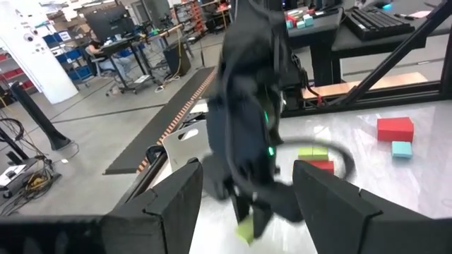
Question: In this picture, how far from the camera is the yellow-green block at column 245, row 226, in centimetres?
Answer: 33.8 cm

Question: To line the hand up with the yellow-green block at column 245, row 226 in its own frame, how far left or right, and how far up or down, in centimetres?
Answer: 1.5 cm to the right / 19.6 cm down

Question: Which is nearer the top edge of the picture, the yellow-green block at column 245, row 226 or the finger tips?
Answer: the finger tips

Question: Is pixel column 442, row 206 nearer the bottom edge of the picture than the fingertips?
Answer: yes

